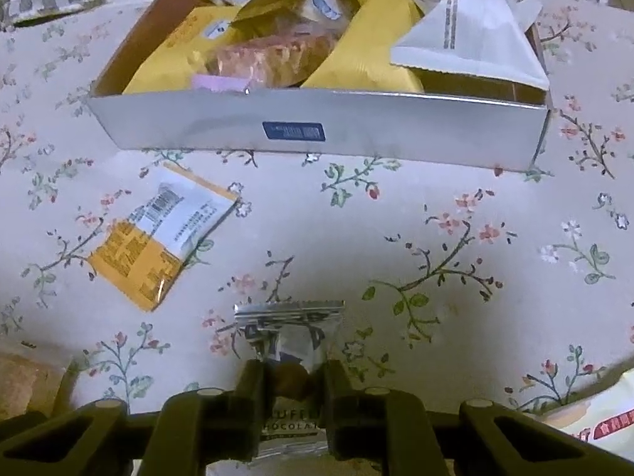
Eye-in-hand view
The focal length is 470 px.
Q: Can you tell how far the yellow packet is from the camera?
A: 227 millimetres.
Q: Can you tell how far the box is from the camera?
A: 226 millimetres.
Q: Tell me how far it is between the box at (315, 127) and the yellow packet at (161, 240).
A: 95 millimetres.
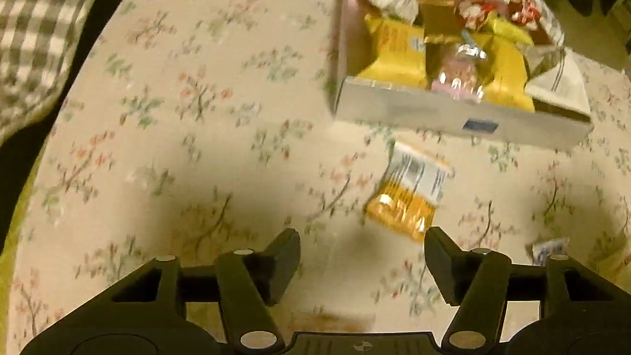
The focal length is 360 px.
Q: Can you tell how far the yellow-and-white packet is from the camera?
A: 252 millimetres.
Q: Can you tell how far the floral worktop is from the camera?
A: 259 millimetres.
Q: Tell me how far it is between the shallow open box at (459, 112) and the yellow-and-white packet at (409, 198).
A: 84 millimetres.
